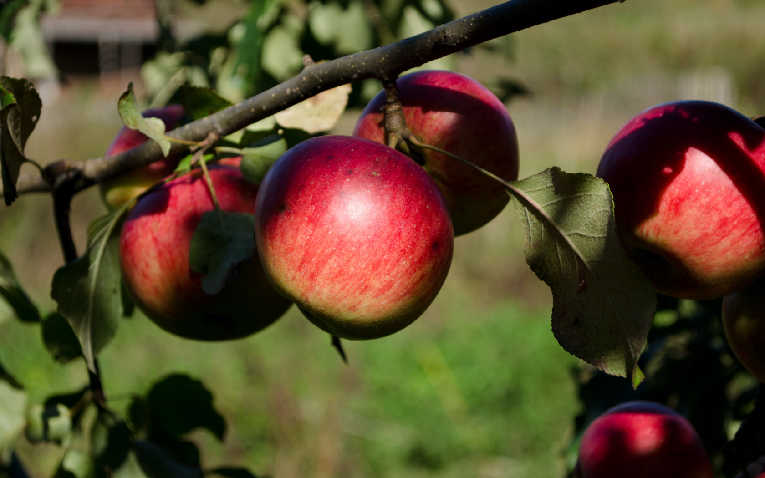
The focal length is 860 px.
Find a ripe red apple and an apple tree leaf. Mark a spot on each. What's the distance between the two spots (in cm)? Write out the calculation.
Ripe red apple: at (353, 236), depth ≈ 31.6 cm
Apple tree leaf: at (586, 270), depth ≈ 31.5 cm
Difference across the image ≈ 8.6 cm
Depth difference = 31.6 − 31.5 = 0.1 cm
Total distance = √(difference across the image² + depth difference²) = √(8.6² + 0.1²) = 8.6 cm
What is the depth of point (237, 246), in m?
0.354
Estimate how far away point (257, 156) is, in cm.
38.8
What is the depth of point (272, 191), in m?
0.326
